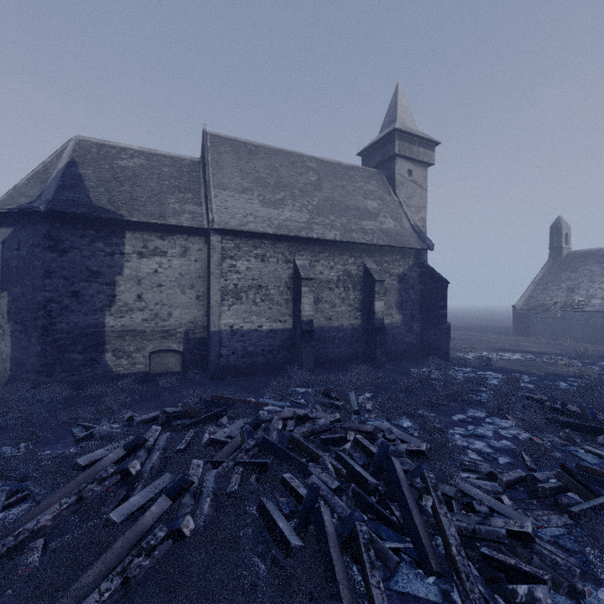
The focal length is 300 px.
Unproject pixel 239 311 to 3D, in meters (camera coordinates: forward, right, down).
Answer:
(14.28, -2.97, 0.47)

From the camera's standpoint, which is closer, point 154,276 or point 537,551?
point 537,551

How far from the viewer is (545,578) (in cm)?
354

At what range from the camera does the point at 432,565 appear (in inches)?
153

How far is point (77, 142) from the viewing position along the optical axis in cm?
1470

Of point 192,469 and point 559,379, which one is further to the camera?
point 559,379

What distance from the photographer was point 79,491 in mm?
4906

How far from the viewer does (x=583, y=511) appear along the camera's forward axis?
452cm

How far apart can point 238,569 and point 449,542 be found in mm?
2811

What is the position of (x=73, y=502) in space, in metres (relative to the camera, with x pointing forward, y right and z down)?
(4.75, -3.60, 3.16)

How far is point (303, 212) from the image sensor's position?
1664cm

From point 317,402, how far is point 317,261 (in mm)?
8047

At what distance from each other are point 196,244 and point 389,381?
10866 millimetres

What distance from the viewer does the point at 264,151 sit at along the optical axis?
18.3m

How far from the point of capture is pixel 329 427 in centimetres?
744

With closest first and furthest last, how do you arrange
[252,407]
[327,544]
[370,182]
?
[327,544] → [252,407] → [370,182]

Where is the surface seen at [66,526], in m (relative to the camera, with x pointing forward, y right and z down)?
(4.50, -3.51, 3.34)

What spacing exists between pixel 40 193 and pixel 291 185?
1152 cm

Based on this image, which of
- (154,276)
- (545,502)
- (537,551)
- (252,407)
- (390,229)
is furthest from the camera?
(390,229)

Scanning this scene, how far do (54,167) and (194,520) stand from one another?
15849 millimetres

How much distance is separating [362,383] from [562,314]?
90.1 feet

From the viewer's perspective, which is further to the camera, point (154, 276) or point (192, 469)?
point (154, 276)

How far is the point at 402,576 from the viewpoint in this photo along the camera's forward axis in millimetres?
3885
